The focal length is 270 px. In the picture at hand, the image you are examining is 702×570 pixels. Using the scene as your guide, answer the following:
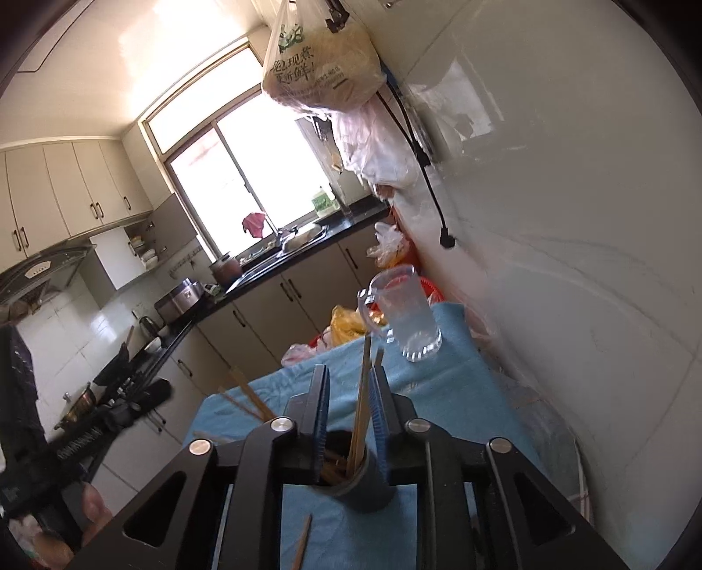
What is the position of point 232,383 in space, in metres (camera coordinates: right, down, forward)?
(-0.804, 0.574, 1.736)

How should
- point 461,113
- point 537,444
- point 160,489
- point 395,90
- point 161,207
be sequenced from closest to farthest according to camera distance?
point 160,489 → point 461,113 → point 537,444 → point 395,90 → point 161,207

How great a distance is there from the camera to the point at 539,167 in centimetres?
19.7

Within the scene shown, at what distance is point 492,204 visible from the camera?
1.129ft

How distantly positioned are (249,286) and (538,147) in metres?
1.549

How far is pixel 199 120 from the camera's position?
5.185 feet

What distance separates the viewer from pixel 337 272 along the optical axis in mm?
1507

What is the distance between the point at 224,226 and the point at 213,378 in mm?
1203

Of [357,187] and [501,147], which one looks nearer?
[501,147]

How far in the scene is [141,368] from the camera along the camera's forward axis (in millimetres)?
1214

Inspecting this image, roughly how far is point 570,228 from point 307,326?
1.543 metres

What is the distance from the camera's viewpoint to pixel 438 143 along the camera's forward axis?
399 millimetres

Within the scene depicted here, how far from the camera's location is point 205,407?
65.5 centimetres

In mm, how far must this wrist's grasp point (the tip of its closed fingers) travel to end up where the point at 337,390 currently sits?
387

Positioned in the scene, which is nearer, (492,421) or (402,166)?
(492,421)

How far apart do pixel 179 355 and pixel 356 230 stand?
1264 millimetres

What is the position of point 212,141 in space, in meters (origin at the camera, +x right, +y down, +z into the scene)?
(-1.076, -1.302, 1.684)

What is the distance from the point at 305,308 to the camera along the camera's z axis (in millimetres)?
1596

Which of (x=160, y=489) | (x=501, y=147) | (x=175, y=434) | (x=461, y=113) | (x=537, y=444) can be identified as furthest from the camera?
(x=175, y=434)

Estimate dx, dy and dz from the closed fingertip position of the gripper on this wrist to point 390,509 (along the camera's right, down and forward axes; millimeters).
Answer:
(53, 212, 121)

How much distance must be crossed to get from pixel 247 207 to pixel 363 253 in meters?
1.104

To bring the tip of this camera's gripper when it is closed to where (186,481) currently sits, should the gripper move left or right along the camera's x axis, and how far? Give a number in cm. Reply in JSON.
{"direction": "left", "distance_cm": 4.3}

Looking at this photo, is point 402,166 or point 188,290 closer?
point 402,166

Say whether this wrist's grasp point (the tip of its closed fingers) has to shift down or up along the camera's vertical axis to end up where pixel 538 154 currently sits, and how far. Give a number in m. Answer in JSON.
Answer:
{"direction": "up", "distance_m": 0.185}

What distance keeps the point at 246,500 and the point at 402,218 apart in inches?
49.69

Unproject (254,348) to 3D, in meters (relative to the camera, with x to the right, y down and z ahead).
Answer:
(-0.612, 0.306, 1.712)

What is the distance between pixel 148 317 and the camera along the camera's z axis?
1.661 metres
